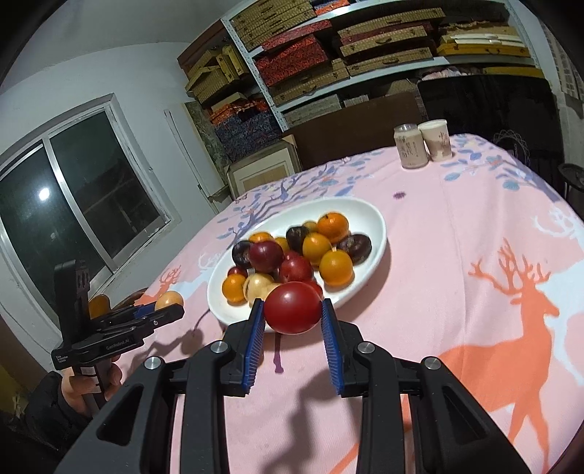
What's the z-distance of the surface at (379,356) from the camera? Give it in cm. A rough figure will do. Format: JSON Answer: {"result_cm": 7}
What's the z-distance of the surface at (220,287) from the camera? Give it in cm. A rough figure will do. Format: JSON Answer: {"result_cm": 32}
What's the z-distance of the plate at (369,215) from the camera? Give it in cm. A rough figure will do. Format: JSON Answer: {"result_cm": 29}
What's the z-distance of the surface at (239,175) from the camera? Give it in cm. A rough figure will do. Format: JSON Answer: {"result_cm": 165}
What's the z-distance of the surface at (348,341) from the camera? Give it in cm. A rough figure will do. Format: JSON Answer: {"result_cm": 8}
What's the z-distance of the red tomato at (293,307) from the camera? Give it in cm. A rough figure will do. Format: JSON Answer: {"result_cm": 11}
